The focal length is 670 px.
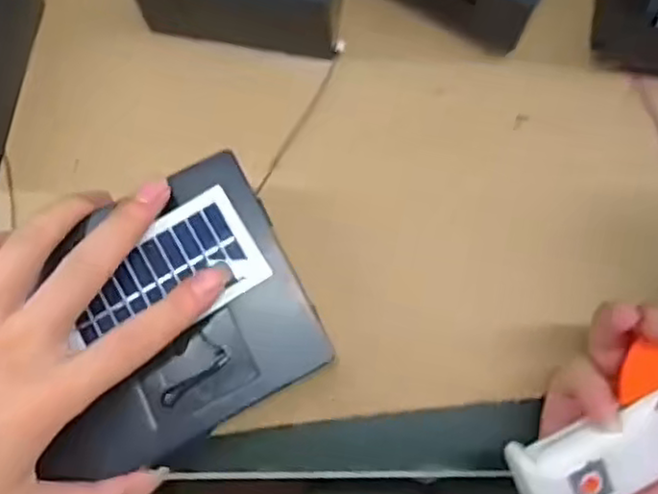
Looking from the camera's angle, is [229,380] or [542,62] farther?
[542,62]

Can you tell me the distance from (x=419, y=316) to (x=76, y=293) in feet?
0.814

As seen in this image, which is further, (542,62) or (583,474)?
(542,62)

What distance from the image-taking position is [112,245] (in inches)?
12.01

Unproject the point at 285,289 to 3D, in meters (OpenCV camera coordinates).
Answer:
(-0.020, 0.020, 0.316)

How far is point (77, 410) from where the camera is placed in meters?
0.286

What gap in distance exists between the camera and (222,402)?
1.013ft

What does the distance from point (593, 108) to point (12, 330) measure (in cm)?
34.3

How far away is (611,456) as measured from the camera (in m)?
0.318

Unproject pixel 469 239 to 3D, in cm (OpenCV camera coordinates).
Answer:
(9.7, -0.5, 45.7)

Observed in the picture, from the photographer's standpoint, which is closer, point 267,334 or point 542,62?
point 267,334

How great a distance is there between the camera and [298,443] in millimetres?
467

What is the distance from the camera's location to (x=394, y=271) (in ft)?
1.577

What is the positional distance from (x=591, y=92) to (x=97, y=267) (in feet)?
1.013

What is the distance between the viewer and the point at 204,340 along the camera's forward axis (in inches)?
12.50

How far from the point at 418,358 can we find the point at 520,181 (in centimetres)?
14.1

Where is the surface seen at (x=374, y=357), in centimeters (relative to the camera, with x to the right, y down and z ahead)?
(3.3, 7.7, 47.9)

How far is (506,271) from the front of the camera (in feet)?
1.445

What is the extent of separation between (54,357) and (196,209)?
0.089 meters

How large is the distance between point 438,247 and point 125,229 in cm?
23.3

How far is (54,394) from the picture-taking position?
27.9 cm

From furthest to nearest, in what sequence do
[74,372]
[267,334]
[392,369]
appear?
[392,369], [267,334], [74,372]

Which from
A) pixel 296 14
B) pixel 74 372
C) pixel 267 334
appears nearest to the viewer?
pixel 74 372
